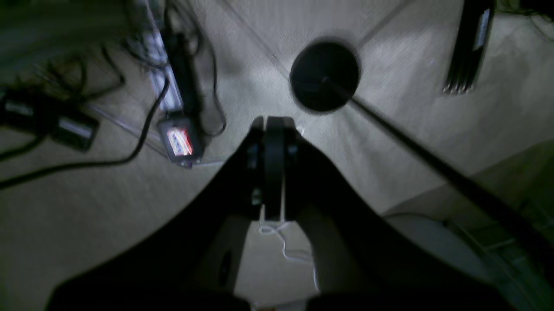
is point (546, 145) nearer to camera compared to the stand at (324, 77)
Answer in JSON.
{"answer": false}
Is point (544, 214) in excess of 68 cm from the lens? Answer in JSON.
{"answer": true}
In this image, which is closer: point (68, 120) or point (368, 131)? Answer in JSON.
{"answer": "point (68, 120)"}
the depth at point (64, 244) in centimeters? Answer in JSON.
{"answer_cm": 89.6}
Point (68, 120) is how far from the stand at (324, 77) in centimeters? Answer in JSON.
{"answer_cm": 76.2}
Give the 3D distance separating point (109, 61) and point (99, 172). Give it in centimeters. Answer in JSON.
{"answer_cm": 36.8}
